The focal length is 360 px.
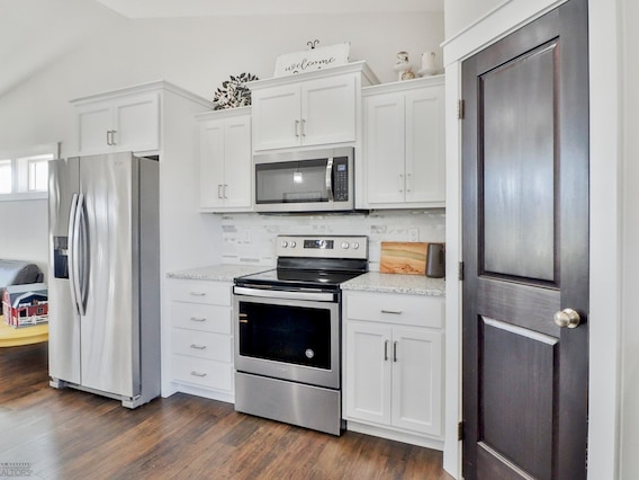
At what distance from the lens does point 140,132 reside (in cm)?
275

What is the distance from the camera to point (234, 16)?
3204 millimetres

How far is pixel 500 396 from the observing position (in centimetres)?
156

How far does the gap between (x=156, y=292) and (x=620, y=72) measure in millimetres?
2812

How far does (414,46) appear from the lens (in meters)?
2.65

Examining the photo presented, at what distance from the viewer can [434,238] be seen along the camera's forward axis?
256 centimetres

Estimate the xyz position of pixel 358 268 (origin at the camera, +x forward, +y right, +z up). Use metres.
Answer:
(2.75, 0.29, -0.22)

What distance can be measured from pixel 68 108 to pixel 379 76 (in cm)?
363

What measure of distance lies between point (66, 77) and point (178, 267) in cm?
303

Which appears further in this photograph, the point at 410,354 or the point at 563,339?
the point at 410,354

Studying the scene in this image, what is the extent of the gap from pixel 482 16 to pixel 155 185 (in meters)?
2.28

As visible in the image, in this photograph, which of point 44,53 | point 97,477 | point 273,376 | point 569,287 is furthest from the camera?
point 44,53

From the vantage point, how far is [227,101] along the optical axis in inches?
121

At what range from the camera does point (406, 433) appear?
2.09 m

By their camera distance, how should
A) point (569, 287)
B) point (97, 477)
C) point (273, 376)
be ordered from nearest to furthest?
point (569, 287) → point (97, 477) → point (273, 376)

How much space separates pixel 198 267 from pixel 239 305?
75cm

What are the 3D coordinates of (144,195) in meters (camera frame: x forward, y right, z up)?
(2.59, -1.23, 0.31)

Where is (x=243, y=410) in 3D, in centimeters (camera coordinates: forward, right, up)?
(243, -50, -113)

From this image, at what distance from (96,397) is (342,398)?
187cm

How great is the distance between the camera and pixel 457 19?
1.72 metres

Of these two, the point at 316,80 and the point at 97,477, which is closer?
the point at 97,477

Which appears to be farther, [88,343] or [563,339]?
[88,343]

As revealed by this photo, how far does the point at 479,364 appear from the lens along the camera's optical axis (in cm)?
166
